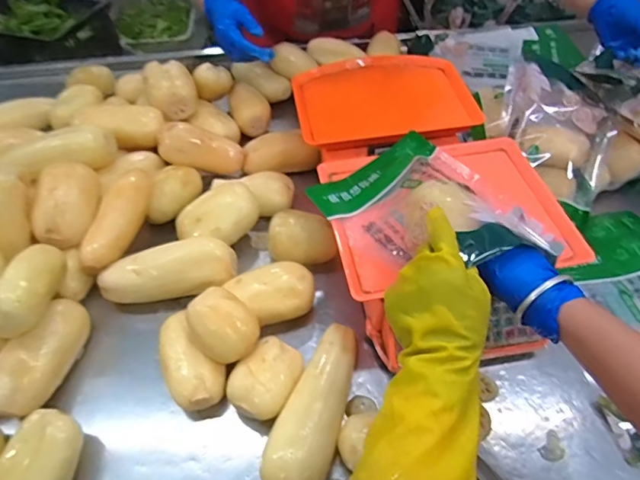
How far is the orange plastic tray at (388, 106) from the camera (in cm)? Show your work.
Edges: (296, 106), (471, 94)
True size ≈ 29.2 cm
Apparent size = √((471 − 296)² + (106 − 94)²) = 175 px
Focal length ≈ 460 px
Distance = focal length × true size ÷ apparent size = 460 × 29.2 ÷ 175 = 76.8 cm
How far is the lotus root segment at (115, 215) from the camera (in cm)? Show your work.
Edges: (141, 169), (91, 274)
True size ≈ 17.0 cm
Apparent size = √((141 − 91)² + (274 − 169)²) = 116 px
Distance = focal length × true size ÷ apparent size = 460 × 17.0 ÷ 116 = 67.4 cm
